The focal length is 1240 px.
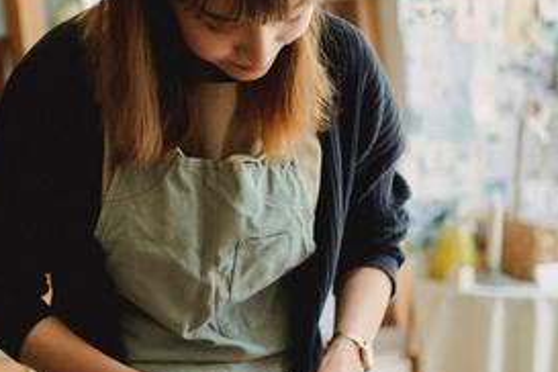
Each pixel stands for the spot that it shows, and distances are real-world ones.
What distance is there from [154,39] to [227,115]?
0.17 metres

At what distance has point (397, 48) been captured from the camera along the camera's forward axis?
157 inches

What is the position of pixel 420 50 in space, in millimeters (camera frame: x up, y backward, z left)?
(429, -4001, -443)

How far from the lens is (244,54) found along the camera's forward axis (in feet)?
4.56

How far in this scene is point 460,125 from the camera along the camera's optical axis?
162 inches

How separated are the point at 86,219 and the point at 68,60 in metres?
0.20

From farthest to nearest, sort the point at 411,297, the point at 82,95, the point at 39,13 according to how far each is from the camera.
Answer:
the point at 411,297, the point at 39,13, the point at 82,95

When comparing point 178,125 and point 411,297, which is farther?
point 411,297

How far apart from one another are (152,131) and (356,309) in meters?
0.39

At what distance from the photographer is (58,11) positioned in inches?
138

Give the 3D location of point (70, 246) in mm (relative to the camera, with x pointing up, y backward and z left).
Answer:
(-75, -1534, 260)

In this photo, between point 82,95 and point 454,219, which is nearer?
point 82,95

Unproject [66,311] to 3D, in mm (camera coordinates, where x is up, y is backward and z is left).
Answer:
(-159, -1554, 268)

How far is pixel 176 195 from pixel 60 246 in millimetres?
159

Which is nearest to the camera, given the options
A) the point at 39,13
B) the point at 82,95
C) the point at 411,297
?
the point at 82,95

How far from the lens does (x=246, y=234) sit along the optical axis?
1.56 m

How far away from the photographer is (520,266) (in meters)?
3.79

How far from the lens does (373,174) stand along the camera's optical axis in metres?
1.74

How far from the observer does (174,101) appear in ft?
5.13

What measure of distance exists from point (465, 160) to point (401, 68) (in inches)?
15.7

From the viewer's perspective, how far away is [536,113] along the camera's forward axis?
421 cm

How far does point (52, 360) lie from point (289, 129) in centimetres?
41

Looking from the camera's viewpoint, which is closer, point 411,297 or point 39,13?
point 39,13
